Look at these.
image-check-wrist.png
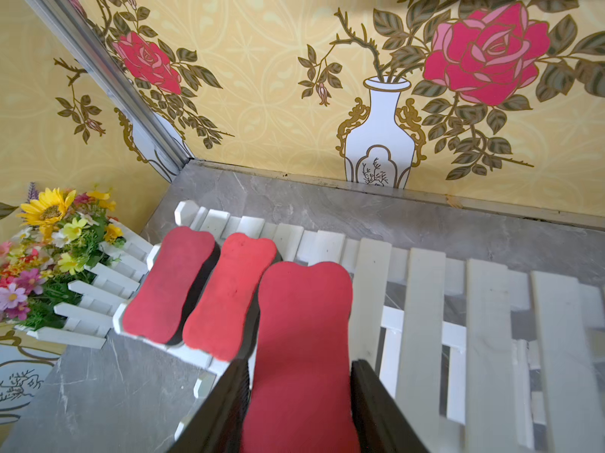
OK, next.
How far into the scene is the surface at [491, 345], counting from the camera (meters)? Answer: 0.129
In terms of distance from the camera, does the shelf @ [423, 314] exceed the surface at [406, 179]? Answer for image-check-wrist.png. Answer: nope
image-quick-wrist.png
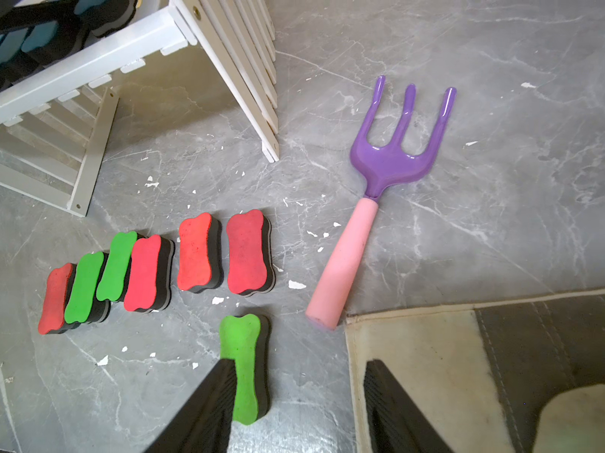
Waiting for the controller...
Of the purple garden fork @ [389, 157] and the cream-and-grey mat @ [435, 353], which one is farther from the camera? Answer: purple garden fork
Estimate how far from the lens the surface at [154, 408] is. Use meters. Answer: 0.219
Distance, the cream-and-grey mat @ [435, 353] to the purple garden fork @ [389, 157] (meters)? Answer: 0.149
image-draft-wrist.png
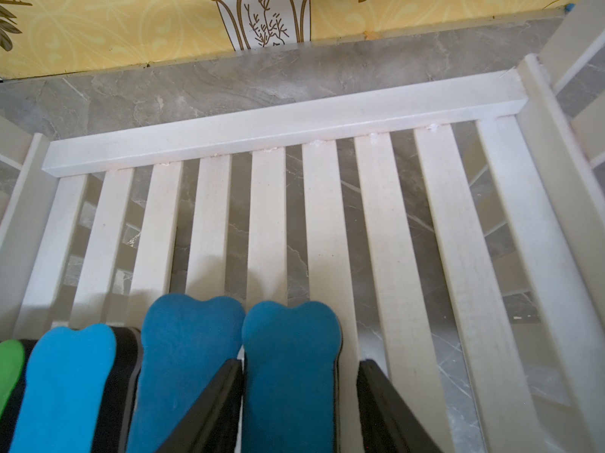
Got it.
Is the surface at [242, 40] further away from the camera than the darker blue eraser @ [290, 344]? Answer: yep
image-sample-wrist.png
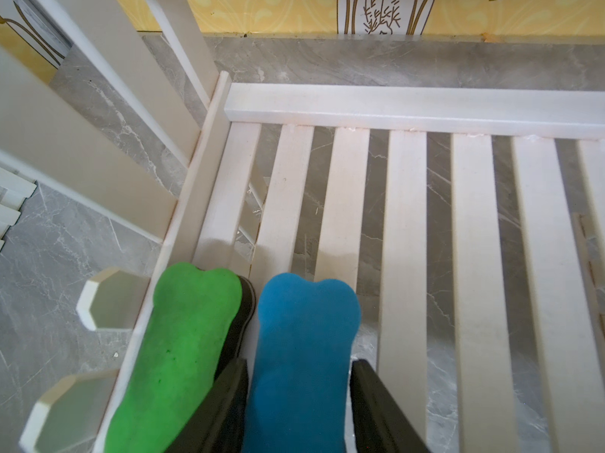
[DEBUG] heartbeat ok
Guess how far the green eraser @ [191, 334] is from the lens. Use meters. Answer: 0.093
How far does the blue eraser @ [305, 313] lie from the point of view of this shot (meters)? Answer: 0.095
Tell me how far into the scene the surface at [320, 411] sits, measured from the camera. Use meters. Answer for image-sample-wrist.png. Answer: 0.082
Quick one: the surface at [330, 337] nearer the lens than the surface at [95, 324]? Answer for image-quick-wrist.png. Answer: yep
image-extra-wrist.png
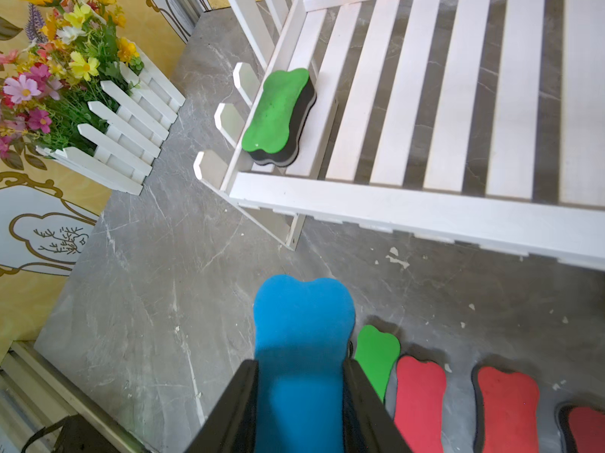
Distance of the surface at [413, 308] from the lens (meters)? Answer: 0.253
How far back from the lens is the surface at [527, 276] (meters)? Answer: 0.234
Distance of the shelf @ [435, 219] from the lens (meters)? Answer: 0.136
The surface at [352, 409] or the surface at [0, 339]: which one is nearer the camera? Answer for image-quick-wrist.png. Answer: surface at [352, 409]
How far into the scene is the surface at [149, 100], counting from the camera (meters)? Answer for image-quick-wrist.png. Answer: 0.379
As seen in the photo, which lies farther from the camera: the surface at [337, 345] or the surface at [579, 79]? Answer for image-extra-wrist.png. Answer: surface at [579, 79]
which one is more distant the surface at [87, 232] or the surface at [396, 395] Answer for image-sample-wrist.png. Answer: surface at [87, 232]
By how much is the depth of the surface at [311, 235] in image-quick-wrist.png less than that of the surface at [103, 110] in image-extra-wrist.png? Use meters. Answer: 0.143
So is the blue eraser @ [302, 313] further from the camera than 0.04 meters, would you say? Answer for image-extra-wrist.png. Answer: yep
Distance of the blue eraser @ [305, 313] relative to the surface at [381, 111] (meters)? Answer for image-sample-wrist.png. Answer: 0.105
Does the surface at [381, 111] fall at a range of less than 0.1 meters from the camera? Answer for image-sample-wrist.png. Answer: nope
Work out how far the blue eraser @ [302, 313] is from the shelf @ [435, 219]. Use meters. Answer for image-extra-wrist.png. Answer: 0.087
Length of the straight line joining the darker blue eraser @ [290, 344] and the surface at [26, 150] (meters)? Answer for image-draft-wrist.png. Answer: 0.191
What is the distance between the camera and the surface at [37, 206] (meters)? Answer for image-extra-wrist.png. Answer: 0.425
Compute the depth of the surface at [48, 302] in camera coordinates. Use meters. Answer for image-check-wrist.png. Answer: 0.389
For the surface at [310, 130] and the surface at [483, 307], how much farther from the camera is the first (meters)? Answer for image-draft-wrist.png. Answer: 0.031
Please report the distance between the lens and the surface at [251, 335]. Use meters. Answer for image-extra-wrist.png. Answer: 0.291
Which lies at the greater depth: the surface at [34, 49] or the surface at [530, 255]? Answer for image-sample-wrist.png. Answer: surface at [34, 49]
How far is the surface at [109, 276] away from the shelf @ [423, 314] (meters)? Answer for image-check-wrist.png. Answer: 0.524
